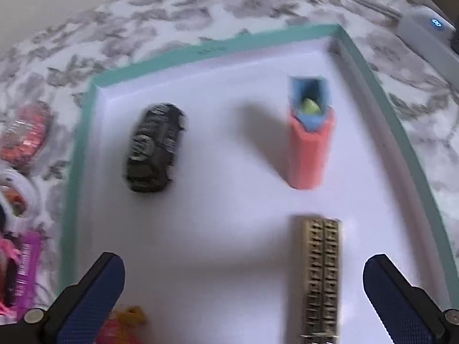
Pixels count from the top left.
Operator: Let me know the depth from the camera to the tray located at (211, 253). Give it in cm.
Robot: Depth: 17.4 centimeters.
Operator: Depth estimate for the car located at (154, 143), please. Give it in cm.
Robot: 18.5 centimeters or so.
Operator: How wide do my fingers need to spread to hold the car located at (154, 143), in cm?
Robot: Probably around 3.3 centimeters.
